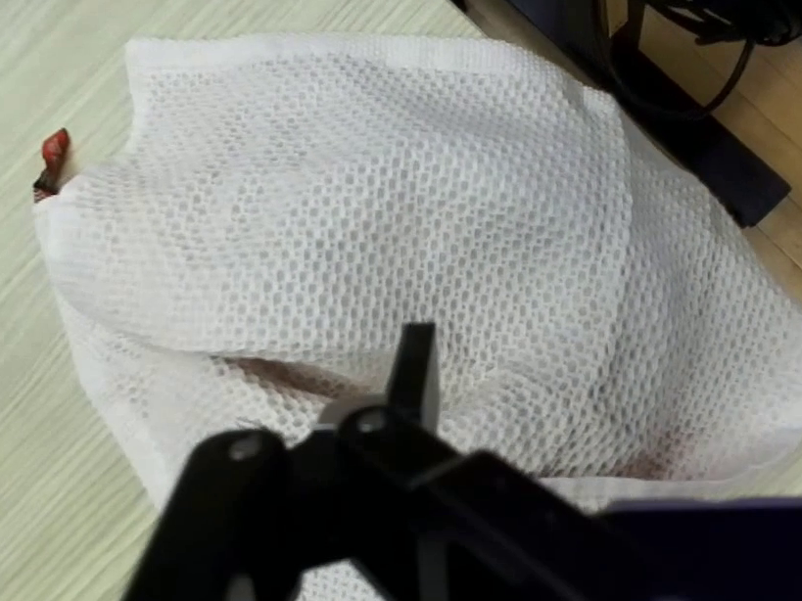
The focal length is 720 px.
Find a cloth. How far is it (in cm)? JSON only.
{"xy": [373, 215], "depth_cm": 27.2}
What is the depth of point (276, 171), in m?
0.29
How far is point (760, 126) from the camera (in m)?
1.01
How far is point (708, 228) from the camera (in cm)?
31.0
